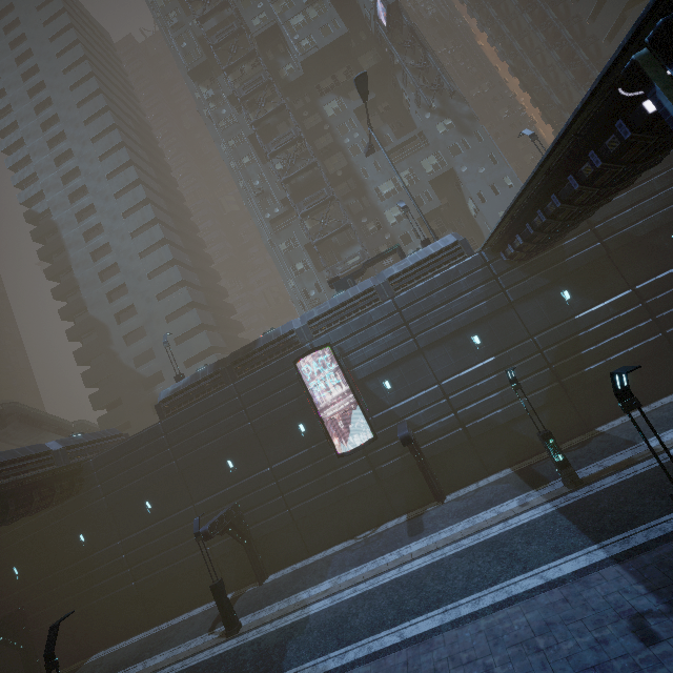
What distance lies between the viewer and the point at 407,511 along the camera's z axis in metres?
20.3

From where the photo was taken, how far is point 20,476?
19.6m

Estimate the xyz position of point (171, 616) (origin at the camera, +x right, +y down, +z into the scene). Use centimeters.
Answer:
(-1081, 1841, 2211)

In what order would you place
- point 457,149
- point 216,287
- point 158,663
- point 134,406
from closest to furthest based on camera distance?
point 158,663 → point 457,149 → point 134,406 → point 216,287

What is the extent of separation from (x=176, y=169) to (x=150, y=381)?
62349 millimetres

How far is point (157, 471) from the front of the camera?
23.0 metres

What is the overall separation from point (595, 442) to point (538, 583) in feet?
32.9

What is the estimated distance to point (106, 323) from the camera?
4134 cm

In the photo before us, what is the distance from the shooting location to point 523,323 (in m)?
20.2

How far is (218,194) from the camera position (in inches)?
3054

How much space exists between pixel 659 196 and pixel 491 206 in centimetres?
1658

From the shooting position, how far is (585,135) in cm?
1032

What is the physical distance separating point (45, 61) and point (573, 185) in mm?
68835

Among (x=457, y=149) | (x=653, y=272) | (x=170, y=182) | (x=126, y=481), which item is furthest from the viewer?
(x=170, y=182)

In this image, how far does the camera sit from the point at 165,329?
39844 mm

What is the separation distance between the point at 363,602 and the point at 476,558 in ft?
16.5

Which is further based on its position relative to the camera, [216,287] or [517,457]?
[216,287]

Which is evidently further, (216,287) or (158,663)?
(216,287)

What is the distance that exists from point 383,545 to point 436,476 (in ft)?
16.3

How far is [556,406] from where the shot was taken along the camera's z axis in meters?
19.3

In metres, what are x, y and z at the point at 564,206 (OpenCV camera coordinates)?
(8.87, -5.06, 13.11)

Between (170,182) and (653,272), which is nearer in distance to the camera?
(653,272)

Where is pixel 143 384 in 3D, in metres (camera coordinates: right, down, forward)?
(-22.87, 5.67, 39.88)
